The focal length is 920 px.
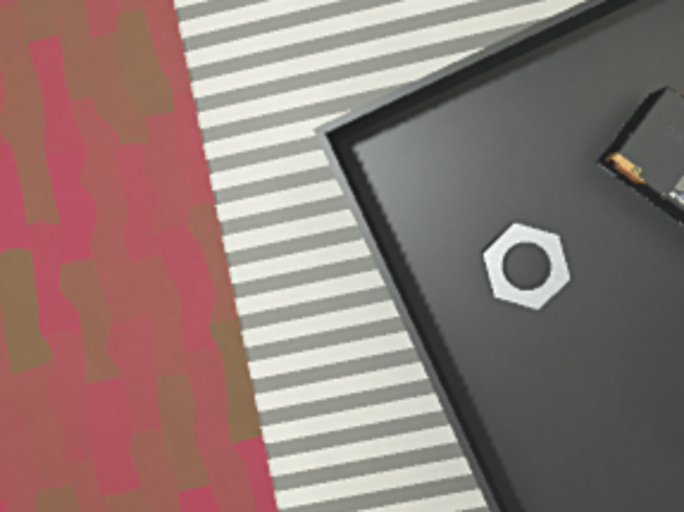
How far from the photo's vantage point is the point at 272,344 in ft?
1.67

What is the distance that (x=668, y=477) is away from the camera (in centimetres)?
49.4

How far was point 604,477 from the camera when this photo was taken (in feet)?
1.63

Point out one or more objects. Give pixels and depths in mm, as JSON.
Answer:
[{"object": "nut", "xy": [544, 284], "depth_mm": 472}]

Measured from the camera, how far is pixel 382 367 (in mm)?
505

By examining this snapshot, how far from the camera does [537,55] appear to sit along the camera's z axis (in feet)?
1.59
